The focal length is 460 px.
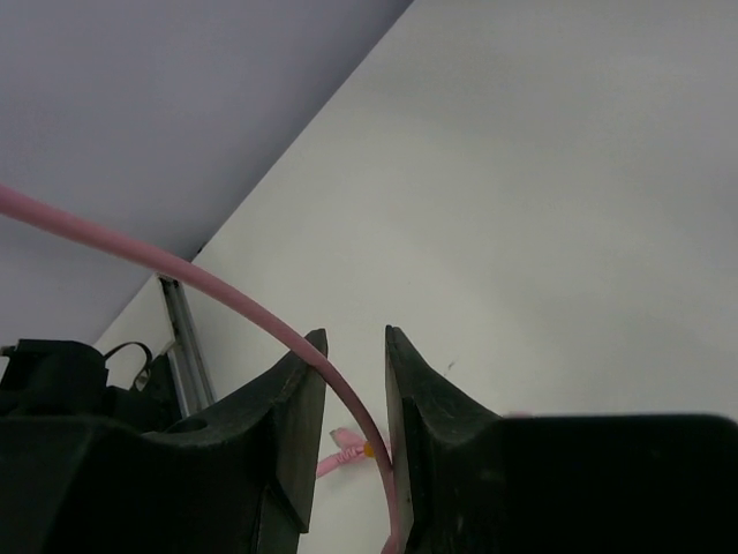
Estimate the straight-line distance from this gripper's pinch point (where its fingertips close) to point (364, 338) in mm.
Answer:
210

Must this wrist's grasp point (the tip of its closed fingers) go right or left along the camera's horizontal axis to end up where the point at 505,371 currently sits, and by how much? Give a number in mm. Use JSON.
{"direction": "right", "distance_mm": 85}

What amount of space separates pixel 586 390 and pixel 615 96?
213 mm

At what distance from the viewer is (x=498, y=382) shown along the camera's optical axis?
0.888 feet

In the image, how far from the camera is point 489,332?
0.291 m

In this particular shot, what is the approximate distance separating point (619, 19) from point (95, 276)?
0.691 m

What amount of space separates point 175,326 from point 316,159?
272 mm

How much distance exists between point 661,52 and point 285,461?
368 mm

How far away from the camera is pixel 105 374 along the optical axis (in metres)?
0.420

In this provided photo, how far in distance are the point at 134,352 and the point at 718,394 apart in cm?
61.9

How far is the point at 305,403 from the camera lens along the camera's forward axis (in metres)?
0.105

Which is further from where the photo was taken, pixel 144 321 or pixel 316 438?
pixel 144 321

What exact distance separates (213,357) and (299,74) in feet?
1.365

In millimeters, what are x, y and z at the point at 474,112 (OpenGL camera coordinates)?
(93, 150, -407)

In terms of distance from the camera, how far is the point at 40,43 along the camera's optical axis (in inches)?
19.97

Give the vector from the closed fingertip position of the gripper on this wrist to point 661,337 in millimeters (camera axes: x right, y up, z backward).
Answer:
(152, -10, -79)

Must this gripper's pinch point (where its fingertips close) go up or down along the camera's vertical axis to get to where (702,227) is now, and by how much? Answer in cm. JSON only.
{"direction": "up", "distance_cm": 4.7}

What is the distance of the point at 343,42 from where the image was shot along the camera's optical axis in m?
0.657

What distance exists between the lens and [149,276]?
687 millimetres

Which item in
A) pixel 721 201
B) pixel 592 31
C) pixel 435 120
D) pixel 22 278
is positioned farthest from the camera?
pixel 22 278

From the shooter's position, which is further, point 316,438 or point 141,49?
point 141,49

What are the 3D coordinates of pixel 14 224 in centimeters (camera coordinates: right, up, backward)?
(-45.5, 7.1, -57.4)

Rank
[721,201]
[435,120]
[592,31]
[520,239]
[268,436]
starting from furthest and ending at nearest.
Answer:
[435,120] > [592,31] > [520,239] > [721,201] > [268,436]

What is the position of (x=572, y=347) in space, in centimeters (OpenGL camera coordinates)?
(11.2, -3.8, -25.4)

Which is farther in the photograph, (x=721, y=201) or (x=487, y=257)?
(x=487, y=257)

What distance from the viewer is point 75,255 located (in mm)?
625

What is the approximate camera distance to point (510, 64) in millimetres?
409
